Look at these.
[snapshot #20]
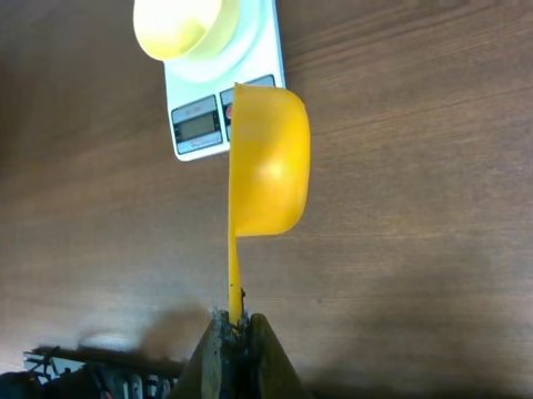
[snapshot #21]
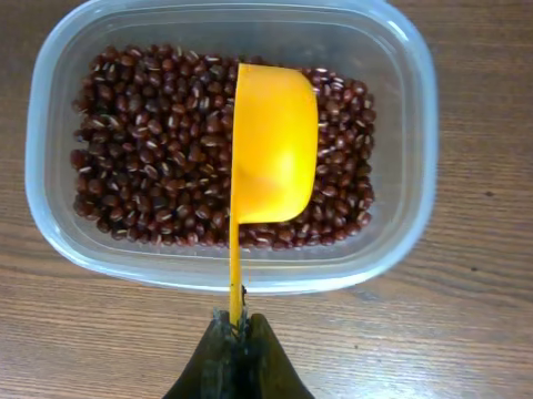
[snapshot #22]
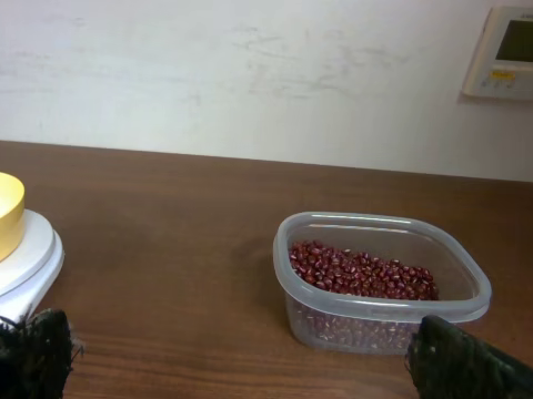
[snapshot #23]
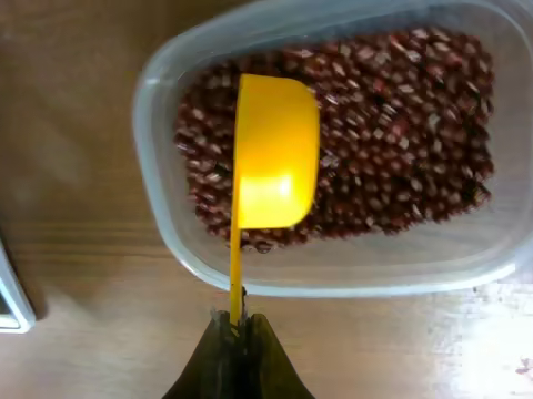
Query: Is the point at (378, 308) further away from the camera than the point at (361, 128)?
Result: yep
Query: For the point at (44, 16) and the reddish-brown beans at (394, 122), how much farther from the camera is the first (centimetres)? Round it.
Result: By about 6 cm.
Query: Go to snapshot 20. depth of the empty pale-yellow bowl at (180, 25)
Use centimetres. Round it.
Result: Around 40 cm.
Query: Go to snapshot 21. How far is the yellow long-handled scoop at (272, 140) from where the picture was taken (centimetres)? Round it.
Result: 12 cm from the camera.
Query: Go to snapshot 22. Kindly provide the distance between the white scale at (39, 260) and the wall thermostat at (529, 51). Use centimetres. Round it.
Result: Just about 69 cm.
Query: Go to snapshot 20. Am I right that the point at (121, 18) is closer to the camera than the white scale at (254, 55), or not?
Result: nope
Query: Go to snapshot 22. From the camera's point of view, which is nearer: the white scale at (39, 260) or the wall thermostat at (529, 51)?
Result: Looks like the white scale.
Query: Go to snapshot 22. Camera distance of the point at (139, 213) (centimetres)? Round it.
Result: It's 45 cm away.
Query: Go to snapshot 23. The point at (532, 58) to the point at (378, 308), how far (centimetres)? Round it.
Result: roughly 16 cm
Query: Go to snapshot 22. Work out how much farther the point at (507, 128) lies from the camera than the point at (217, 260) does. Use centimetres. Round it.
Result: 23 cm more distance.
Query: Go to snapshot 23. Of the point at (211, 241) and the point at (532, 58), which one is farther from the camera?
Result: the point at (211, 241)
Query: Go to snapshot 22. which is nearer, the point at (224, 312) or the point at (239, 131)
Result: The point at (224, 312) is closer to the camera.
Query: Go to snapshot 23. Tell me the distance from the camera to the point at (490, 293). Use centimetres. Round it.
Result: 22 cm or so.
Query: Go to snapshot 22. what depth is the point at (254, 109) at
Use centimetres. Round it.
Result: Estimated at 59 cm.
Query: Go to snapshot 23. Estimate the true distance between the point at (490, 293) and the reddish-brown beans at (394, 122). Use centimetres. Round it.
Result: Best guess: 13 cm.
